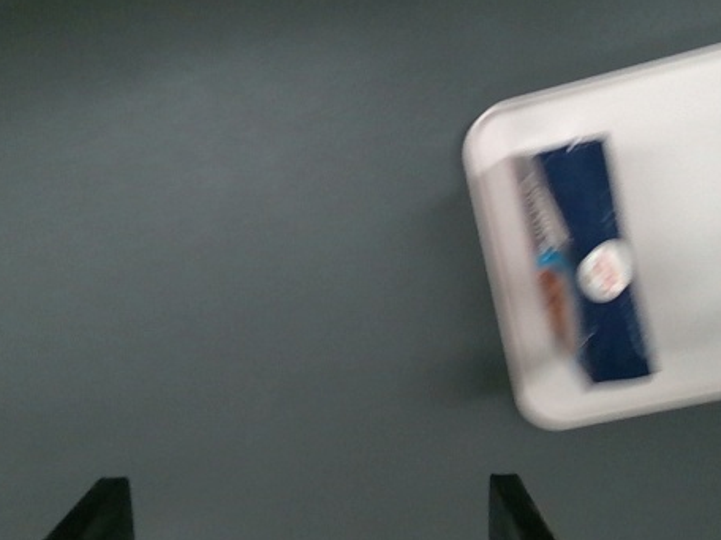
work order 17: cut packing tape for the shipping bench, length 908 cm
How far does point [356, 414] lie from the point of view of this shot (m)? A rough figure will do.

I'd estimate 0.47 m.

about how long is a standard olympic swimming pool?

an olympic pool is 50 metres long.

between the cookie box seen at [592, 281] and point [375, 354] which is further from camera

I'd go with point [375, 354].

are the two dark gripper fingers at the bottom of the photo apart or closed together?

wide apart

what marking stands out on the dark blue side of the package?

there's a round white spot with some blurry reddish print on it.

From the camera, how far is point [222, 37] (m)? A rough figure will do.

Its depth is about 0.43 m.

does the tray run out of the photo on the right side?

yes, it's cut off there

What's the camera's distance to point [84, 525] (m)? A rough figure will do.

I'd estimate 0.12 m.

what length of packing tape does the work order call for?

it calls for 908 cm of packing tape.

